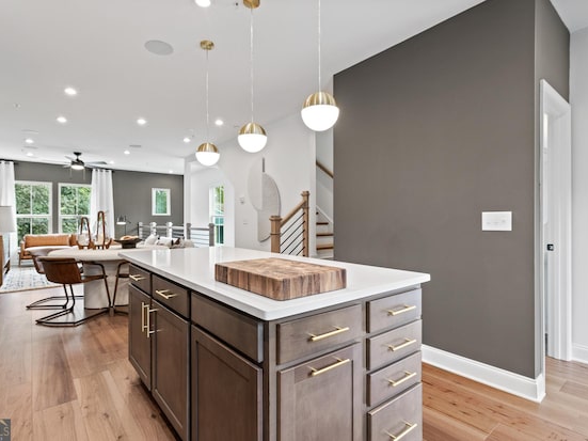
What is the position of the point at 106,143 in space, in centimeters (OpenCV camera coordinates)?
(-389, -159, 682)

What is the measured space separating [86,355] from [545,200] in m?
4.16

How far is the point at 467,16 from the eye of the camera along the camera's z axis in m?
2.53

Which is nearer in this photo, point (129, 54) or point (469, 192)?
point (469, 192)

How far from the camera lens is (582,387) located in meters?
2.38

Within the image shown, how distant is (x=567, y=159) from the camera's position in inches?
110

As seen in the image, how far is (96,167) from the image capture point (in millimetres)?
9449

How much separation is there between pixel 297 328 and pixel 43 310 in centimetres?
460

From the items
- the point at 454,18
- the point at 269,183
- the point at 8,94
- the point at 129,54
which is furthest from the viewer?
the point at 269,183

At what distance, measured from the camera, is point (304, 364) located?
1148mm

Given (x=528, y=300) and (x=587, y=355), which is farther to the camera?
(x=587, y=355)

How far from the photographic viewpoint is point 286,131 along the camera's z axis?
5.34 meters

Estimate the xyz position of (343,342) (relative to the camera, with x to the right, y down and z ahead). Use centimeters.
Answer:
(18, 46, 126)

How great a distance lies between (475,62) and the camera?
249cm

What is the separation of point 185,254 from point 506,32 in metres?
2.76

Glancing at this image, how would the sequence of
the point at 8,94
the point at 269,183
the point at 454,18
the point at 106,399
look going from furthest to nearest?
the point at 269,183 > the point at 8,94 > the point at 454,18 > the point at 106,399

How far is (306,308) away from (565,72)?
3059 mm

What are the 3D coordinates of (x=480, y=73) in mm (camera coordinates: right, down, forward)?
(1359, -1073, 2466)

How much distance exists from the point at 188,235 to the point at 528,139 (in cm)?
661

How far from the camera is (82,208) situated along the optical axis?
963 centimetres

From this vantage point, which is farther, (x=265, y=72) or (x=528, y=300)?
(x=265, y=72)

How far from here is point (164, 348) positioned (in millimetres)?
1781

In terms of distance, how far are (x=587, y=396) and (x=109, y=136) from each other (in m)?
7.25
